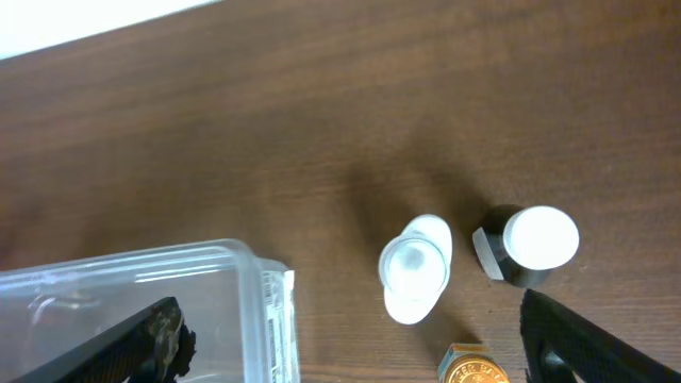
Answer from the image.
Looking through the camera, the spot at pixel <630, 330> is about 0.24 meters away.
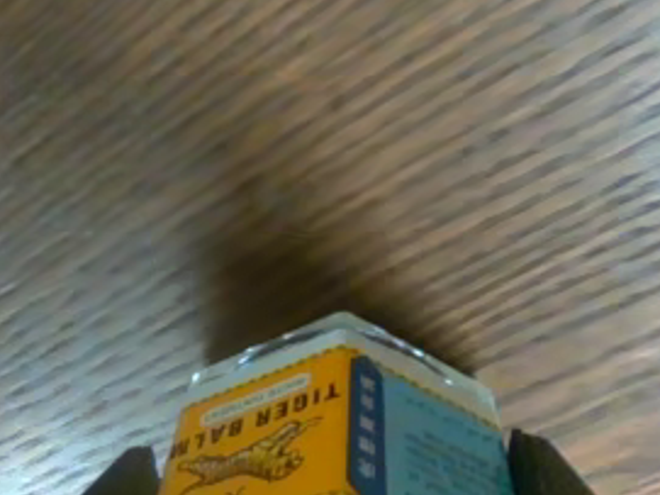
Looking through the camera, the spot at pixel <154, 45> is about 0.08 meters away.
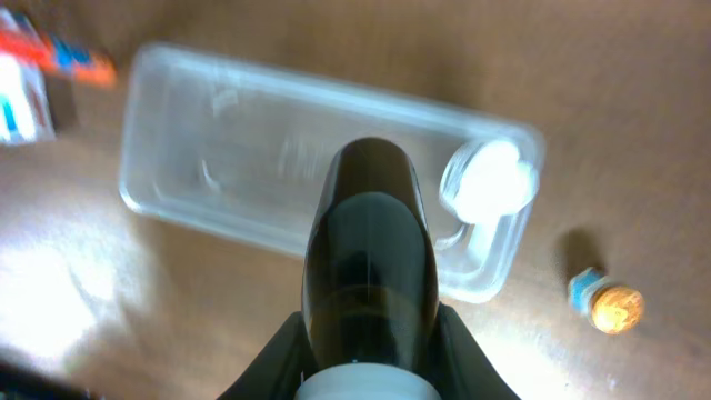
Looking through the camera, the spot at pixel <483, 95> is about 0.35 meters away.
